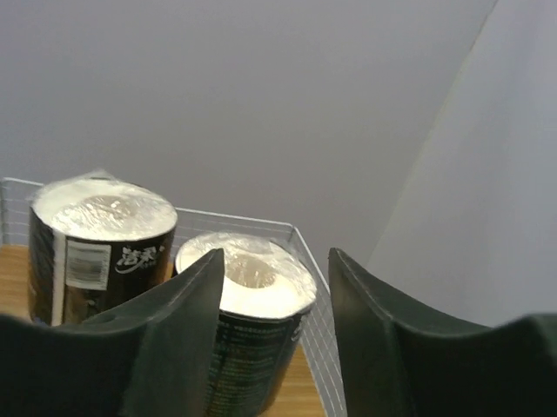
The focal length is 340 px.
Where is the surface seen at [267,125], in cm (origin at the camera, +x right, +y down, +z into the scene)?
(-1.3, -10.2, 40.1)

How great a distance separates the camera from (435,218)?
410 mm

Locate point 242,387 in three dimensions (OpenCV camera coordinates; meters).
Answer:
(-0.022, 0.107, 0.207)

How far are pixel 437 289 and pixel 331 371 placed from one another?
0.177 metres

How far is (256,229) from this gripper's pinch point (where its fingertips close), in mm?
246

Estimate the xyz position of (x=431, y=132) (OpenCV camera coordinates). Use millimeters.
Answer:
(197, -103, 439)

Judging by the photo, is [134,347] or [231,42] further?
[231,42]

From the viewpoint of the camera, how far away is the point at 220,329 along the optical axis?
18.5cm

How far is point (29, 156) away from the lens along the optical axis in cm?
37.1

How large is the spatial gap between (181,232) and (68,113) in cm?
17.2

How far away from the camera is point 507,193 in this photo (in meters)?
0.328

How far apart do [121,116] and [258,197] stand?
7.22 inches

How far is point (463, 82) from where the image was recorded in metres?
0.403

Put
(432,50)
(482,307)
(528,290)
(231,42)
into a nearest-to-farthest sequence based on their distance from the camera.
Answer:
1. (528,290)
2. (482,307)
3. (231,42)
4. (432,50)

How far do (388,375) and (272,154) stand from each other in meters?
0.367

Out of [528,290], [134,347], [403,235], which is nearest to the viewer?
[134,347]

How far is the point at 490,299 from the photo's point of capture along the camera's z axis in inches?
12.82

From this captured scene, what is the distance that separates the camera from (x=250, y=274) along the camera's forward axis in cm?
21.7

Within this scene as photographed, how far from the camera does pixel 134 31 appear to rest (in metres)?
0.334

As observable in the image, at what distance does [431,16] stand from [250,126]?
0.236m

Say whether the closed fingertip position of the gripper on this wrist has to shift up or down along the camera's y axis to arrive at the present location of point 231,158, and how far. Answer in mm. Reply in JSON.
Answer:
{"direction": "up", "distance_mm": 84}

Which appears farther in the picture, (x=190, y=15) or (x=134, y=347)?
(x=190, y=15)

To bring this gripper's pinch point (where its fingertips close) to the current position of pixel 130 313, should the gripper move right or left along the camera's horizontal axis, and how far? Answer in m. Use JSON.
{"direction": "left", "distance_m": 0.033}

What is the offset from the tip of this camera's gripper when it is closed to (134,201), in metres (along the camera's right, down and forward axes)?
(-0.105, -0.027, 0.102)

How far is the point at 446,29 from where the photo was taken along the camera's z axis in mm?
385

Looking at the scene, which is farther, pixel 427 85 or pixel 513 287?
pixel 427 85

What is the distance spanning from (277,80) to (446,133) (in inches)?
8.51
